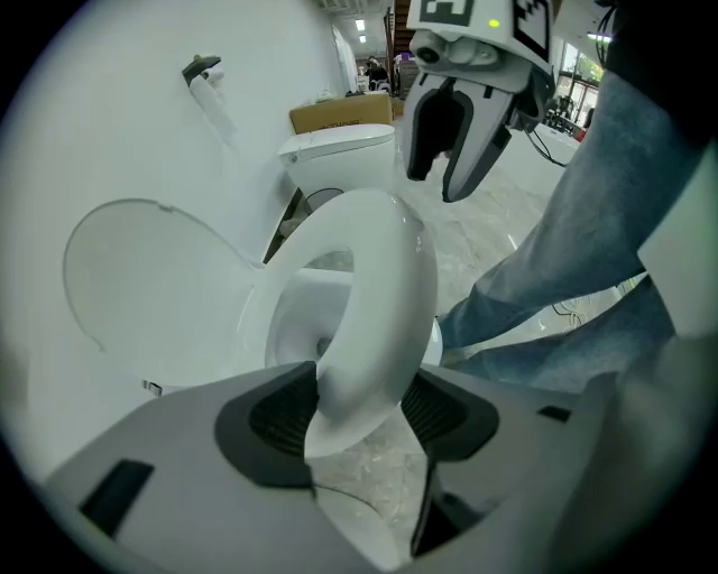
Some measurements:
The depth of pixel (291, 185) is 1.179m.
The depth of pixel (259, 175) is 0.826m.
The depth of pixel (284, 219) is 1.115m.
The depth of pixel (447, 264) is 0.819m.
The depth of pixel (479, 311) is 0.394m.
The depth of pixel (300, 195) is 1.298m.
